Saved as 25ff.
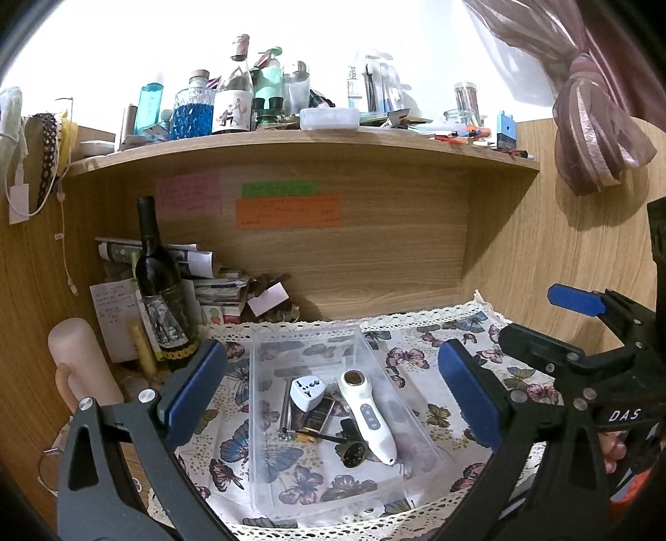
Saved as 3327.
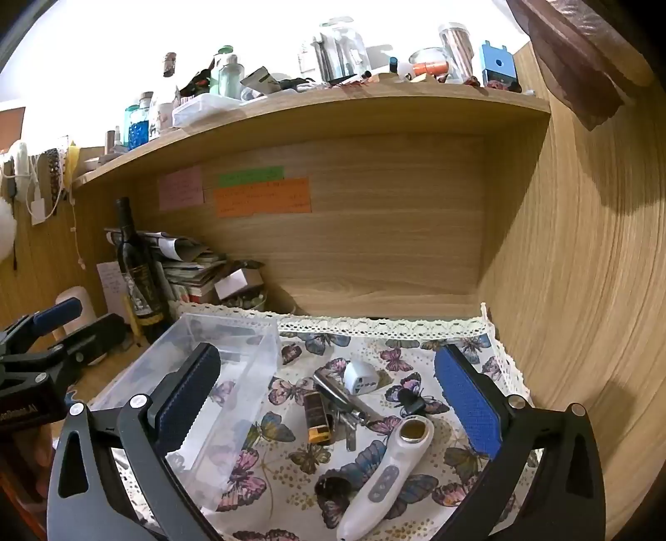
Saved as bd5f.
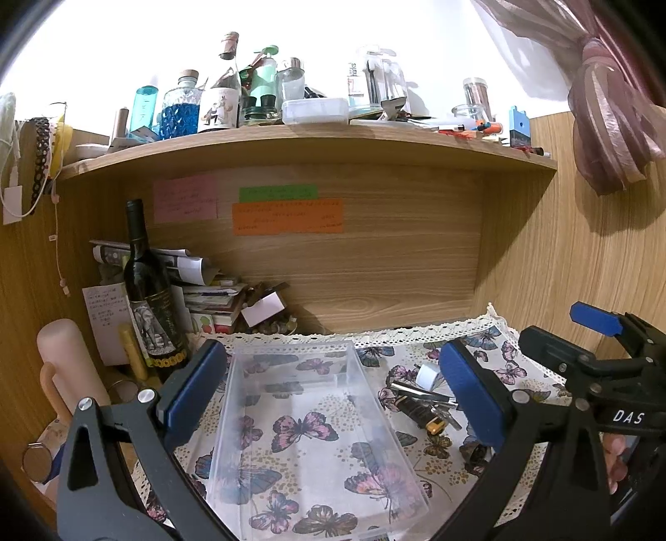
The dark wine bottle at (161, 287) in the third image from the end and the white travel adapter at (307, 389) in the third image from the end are 9.4 inches apart.
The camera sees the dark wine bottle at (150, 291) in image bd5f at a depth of 11.0 inches.
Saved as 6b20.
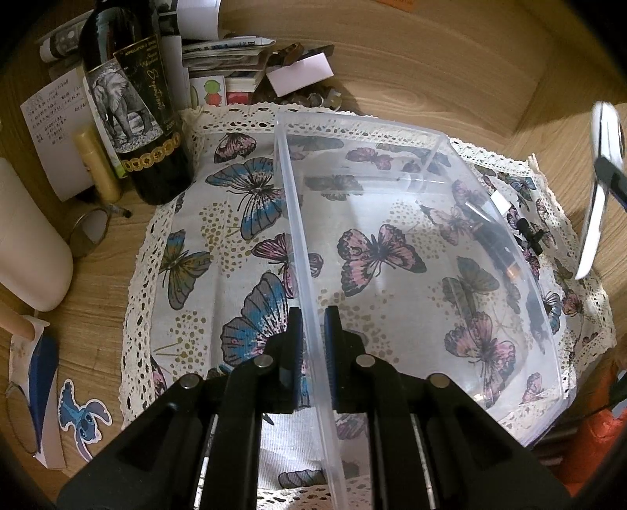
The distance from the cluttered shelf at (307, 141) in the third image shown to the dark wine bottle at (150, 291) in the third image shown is 10.9 inches.
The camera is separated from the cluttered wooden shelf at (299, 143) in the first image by 10.4 inches.
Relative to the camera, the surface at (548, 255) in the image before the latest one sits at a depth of 12.4 inches.
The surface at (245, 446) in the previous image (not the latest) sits 9.2 inches from the camera.
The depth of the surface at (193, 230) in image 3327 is 20.7 inches.
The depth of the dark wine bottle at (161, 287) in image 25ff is 11.6 inches.
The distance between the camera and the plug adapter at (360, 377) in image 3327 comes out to 11.6 inches.
